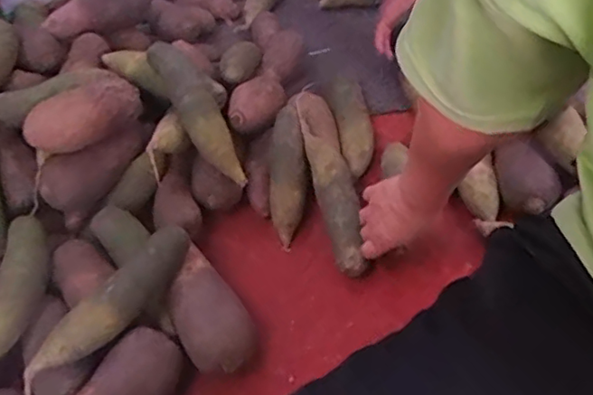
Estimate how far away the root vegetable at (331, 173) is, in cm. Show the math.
Edge pixels: (309, 91), (358, 276)
Real span ≈ 26.2 cm
Span in pixels = √((358 - 309)² + (276 - 91)²) = 191 px
Focal length ≈ 580 px
Distance = focal length × real span / span in pixels = 580 × 26.2 / 191 = 79.6 cm
